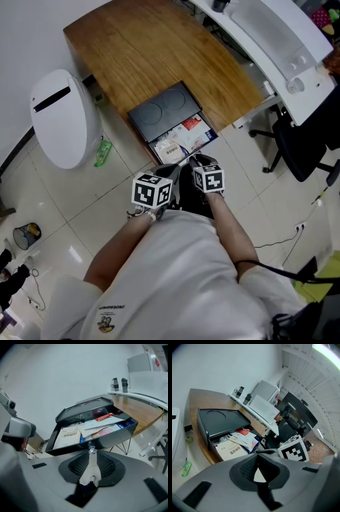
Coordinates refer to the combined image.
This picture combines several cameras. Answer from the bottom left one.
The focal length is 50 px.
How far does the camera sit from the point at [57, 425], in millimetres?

202 millimetres

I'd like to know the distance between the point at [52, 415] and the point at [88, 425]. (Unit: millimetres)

1203 millimetres

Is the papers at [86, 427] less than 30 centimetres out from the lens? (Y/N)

Y

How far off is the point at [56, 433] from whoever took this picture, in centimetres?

18.0 centimetres

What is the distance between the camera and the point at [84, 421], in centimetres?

20.2 centimetres

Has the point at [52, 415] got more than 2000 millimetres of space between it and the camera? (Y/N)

N

